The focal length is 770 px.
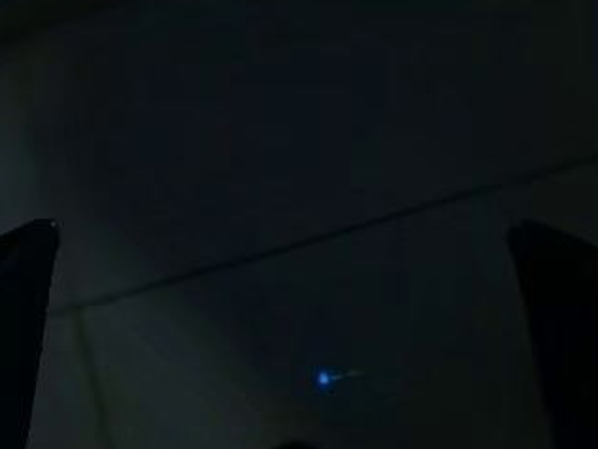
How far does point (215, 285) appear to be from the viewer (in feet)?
2.180

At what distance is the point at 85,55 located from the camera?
0.728m

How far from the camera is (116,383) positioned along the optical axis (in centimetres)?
65.1

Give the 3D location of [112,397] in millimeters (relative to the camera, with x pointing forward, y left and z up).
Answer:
(650, 157, -144)

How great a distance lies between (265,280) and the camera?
66.6 cm

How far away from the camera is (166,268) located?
0.667 metres

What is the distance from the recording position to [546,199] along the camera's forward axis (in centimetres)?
70.1

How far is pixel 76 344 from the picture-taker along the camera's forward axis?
2.155ft

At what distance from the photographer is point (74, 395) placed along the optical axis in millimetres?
650

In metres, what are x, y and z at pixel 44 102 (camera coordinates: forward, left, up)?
(0.724, 0.247, 0.117)

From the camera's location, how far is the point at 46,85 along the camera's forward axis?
0.728 m
